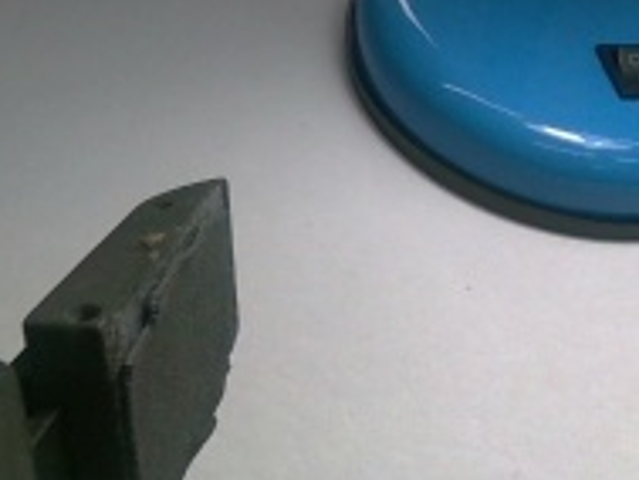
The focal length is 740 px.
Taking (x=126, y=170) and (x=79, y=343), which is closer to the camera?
(x=79, y=343)

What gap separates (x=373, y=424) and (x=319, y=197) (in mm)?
62

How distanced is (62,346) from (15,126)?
150 millimetres

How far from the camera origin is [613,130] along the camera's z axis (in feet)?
0.582

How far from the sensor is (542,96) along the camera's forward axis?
0.184 metres

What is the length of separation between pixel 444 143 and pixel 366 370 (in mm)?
64

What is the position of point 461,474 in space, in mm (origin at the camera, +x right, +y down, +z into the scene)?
(29, 48, 148)

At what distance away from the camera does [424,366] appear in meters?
0.162

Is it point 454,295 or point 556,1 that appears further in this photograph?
point 556,1

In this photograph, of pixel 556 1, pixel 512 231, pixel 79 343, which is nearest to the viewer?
pixel 79 343

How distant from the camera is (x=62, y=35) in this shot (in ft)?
0.733

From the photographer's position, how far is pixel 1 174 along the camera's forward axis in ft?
0.626

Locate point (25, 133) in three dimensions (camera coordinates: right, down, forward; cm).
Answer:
(-7.5, -2.8, 19.9)

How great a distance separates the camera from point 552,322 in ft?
0.555

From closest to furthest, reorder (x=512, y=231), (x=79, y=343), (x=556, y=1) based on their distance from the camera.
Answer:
(x=79, y=343) < (x=512, y=231) < (x=556, y=1)

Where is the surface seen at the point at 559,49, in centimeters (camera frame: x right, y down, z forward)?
(6.6, -5.3, 19.5)

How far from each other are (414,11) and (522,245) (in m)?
0.072

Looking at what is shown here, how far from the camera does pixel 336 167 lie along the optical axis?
7.74 inches

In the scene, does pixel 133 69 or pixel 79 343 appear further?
pixel 133 69

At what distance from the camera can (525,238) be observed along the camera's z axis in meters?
0.184

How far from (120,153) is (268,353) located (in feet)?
0.230

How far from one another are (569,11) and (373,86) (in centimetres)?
6.2

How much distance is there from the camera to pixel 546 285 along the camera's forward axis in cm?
17.6
